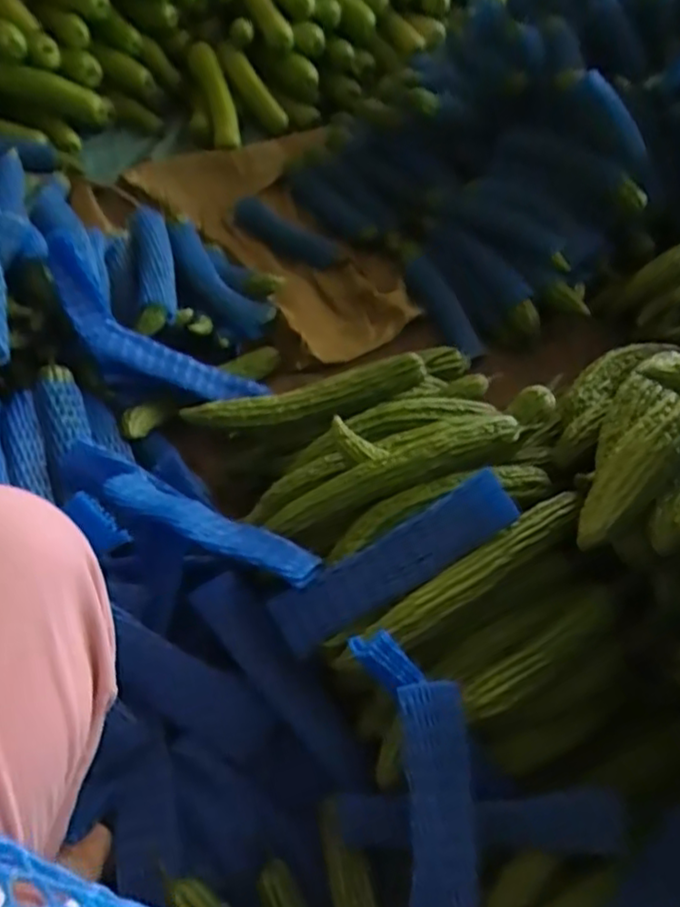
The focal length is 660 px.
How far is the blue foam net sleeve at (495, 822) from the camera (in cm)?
55.4
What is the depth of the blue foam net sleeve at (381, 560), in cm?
60.0
